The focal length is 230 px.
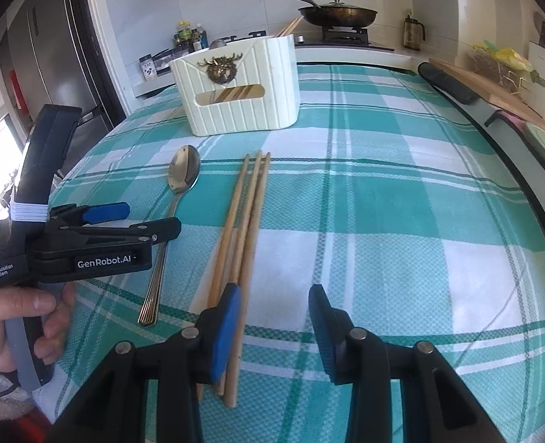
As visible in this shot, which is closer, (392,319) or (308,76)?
(392,319)

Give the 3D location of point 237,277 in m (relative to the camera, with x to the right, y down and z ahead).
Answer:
(-0.023, 0.038, 0.150)

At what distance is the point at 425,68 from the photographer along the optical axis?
0.375 metres

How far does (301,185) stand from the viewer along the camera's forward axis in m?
0.204

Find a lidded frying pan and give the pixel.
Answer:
(339, 15)

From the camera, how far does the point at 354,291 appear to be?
13.3 centimetres

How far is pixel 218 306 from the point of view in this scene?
0.311 feet

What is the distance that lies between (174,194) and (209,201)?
0.157ft

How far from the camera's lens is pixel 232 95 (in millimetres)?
259

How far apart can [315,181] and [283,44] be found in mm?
170

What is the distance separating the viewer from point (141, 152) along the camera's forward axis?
324 mm

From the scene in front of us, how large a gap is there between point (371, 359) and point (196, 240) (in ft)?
0.509

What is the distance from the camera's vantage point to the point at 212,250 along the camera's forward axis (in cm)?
17.1

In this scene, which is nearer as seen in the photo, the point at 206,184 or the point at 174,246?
the point at 174,246

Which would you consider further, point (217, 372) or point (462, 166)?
point (462, 166)

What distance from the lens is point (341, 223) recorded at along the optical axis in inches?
6.70

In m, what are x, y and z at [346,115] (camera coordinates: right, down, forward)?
(0.107, -0.156, 0.298)

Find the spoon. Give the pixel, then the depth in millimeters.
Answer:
(184,168), 229 millimeters

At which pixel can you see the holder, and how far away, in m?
[240, 90], 0.255 m

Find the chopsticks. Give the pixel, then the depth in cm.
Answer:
(247, 209), 19.0 cm

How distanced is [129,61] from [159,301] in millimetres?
994
